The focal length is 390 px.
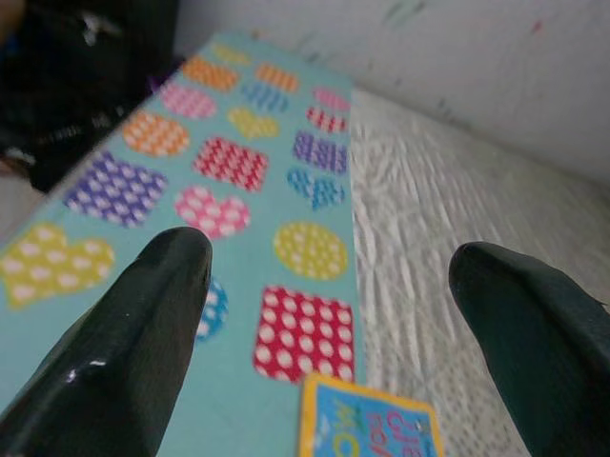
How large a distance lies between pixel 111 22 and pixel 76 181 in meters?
0.611

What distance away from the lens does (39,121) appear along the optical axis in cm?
103.6

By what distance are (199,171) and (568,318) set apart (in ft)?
2.258

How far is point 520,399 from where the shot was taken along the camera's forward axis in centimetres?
7.6

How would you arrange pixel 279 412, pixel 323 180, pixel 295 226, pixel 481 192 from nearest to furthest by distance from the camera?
pixel 279 412 < pixel 295 226 < pixel 323 180 < pixel 481 192

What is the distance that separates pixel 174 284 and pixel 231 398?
15.53 inches

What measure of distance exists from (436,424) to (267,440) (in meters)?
0.226

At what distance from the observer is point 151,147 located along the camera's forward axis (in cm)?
69.8

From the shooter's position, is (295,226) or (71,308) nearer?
(71,308)

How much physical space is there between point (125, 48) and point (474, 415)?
1.120 m

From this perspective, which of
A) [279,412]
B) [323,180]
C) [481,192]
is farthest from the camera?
[481,192]

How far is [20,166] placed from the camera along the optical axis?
104.5 centimetres

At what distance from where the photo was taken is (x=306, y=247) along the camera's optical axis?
656 millimetres

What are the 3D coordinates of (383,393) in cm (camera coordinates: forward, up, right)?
(49.6, -20.8, 9.7)

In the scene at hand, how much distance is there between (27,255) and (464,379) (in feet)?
1.976

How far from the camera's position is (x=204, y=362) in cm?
44.4

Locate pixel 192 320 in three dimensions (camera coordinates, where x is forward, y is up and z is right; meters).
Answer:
(0.088, -0.020, -0.026)

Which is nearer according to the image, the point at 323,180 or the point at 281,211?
the point at 281,211

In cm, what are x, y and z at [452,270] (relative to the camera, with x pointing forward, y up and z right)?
(10.6, -1.1, 3.9)

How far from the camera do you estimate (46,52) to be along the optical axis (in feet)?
3.288

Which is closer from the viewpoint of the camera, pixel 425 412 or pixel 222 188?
pixel 425 412

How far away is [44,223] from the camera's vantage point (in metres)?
0.502

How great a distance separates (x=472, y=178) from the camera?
3.767 feet
